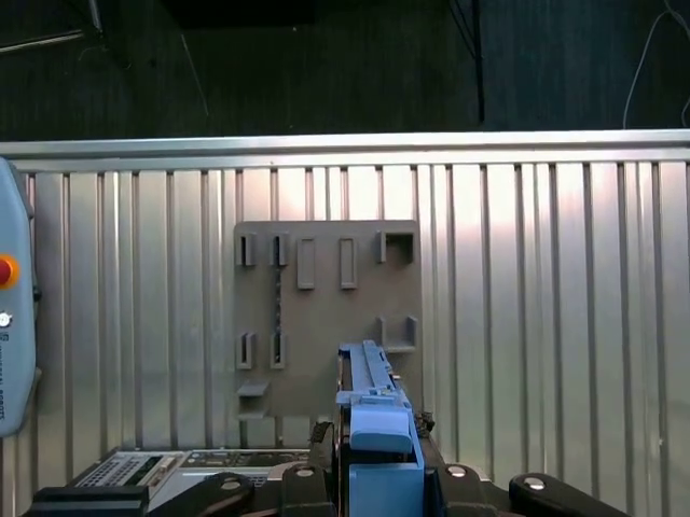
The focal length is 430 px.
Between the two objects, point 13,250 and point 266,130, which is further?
point 266,130

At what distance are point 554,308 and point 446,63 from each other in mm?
1062

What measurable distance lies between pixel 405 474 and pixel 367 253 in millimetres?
362

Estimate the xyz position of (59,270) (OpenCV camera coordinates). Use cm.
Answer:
(-32.4, 0.8, 47.9)

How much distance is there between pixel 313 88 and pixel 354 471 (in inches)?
52.38

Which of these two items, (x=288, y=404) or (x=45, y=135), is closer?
(x=288, y=404)

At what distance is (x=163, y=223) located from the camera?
1.575ft

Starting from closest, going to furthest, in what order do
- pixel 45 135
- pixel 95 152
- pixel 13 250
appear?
pixel 13 250 → pixel 95 152 → pixel 45 135

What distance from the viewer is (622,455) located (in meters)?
0.481

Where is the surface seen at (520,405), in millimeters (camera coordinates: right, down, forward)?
(199, 162, 482)

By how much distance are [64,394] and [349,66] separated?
116.8 centimetres

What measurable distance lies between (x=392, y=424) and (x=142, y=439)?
0.454 m

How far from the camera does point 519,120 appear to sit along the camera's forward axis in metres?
1.306

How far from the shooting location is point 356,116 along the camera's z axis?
4.270 feet

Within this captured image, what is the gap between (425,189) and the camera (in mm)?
483

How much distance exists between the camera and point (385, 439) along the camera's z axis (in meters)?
0.121

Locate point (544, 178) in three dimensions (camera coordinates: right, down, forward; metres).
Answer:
(0.228, -0.097, 0.483)

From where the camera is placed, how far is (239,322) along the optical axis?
473 mm

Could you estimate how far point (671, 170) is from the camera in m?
0.483

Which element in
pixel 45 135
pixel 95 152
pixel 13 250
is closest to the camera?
pixel 13 250

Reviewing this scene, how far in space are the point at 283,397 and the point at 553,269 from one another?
0.338m

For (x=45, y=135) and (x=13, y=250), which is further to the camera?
(x=45, y=135)

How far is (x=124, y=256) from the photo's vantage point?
0.480 m
